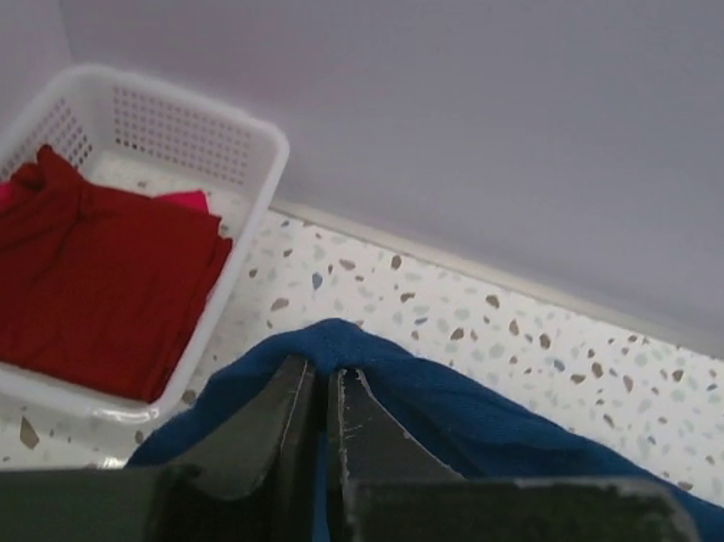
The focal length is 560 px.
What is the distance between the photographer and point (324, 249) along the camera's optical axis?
2.237ft

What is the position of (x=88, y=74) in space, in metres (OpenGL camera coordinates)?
(-0.300, 0.216, -0.605)

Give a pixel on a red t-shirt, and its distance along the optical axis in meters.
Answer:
[72,273], 0.555 meters

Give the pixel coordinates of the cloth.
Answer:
(462, 411)

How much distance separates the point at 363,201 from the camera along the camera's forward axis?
2.266 ft

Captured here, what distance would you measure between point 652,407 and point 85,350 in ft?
2.069

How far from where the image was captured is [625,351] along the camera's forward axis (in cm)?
69.9

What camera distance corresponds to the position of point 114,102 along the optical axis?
0.630 meters

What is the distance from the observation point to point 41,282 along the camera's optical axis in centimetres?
54.0

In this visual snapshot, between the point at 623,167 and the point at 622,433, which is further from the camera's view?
the point at 622,433

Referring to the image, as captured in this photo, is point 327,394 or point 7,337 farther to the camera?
point 7,337

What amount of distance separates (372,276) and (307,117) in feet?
0.662

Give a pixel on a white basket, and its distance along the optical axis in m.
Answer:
(246, 151), 0.639 m

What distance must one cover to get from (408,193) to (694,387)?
16.93 inches

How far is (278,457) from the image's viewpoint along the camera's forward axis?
3.06 inches

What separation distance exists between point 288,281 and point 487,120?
28.2 centimetres

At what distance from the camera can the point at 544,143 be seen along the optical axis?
54.8 centimetres

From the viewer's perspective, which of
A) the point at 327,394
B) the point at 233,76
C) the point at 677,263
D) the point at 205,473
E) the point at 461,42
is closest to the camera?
the point at 205,473

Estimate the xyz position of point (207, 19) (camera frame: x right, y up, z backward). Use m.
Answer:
(-0.147, 0.240, -0.527)

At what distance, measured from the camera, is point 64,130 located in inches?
23.86
